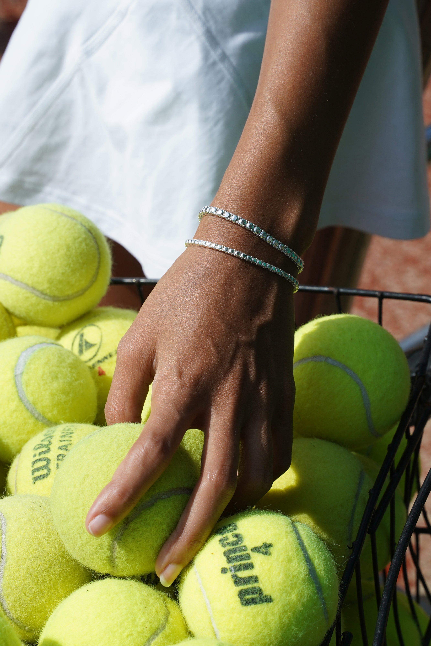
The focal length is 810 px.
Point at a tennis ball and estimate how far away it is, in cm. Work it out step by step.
Position in the image: (138, 523)
Opposite edges: (98, 430), (137, 574)
Size in pixels = √((137 − 98)² + (574 − 430)²) = 149 px
Physical size ≈ 6.5 cm
Depth = focal length × physical size ÷ size in pixels = 810 × 6.5 ÷ 149 = 35.3 cm
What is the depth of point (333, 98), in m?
0.408
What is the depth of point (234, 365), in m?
0.361
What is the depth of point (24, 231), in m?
0.504
